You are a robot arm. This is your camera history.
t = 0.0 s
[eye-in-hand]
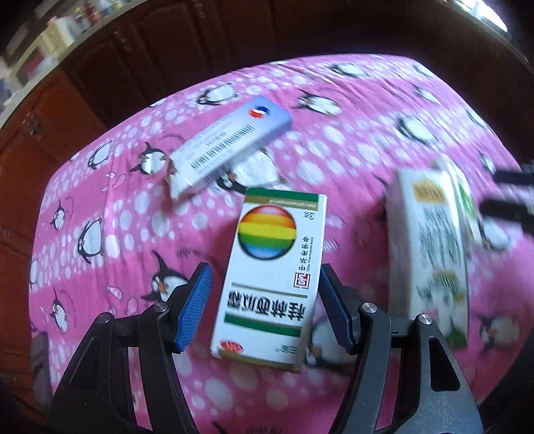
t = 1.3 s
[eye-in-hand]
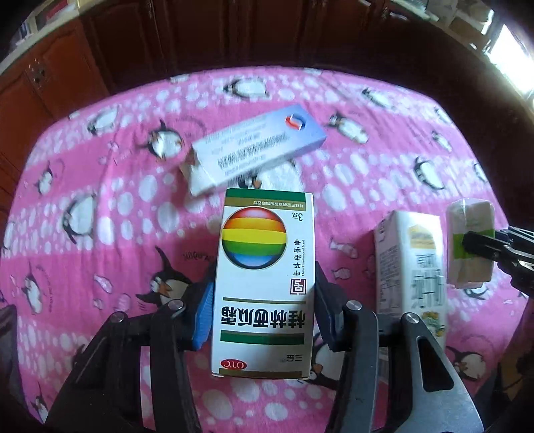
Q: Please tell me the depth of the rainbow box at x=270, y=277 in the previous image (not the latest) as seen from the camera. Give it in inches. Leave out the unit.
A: 4.1
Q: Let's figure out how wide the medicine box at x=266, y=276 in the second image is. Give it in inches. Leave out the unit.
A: 1.9
